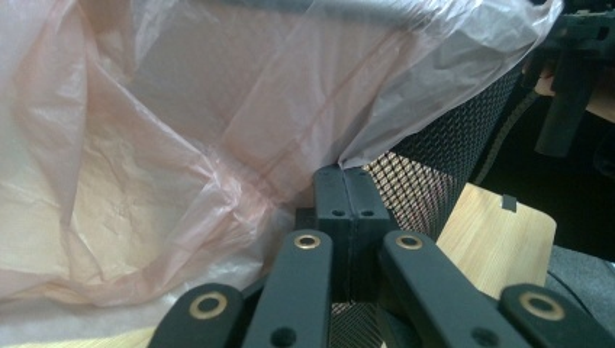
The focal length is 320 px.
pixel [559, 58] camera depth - 27.0 cm
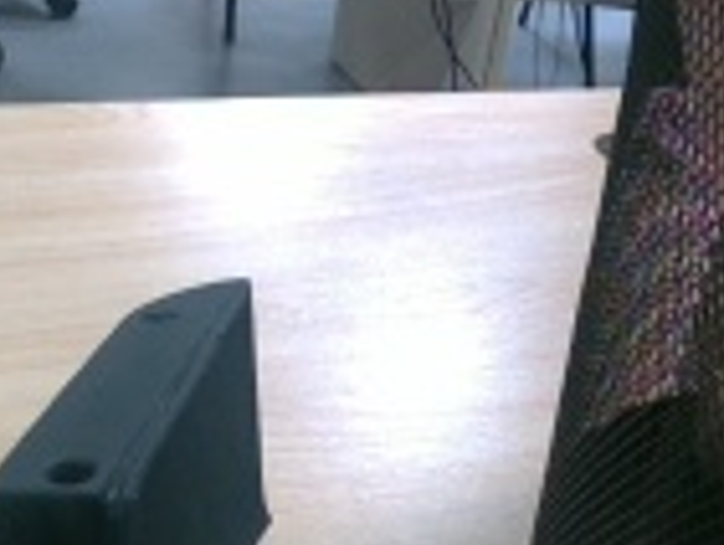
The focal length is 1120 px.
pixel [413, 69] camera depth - 201.7 cm
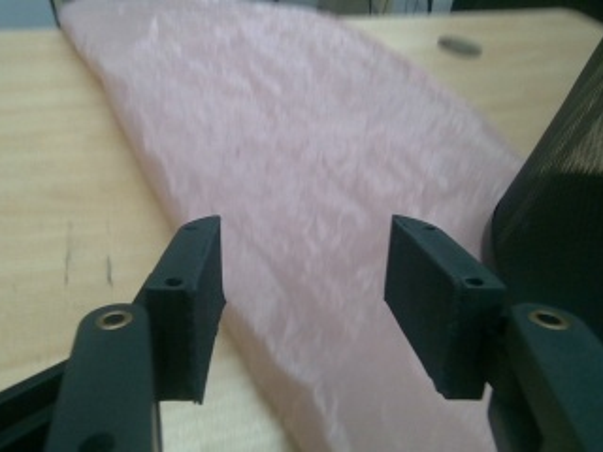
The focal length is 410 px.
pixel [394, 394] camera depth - 20.1 cm
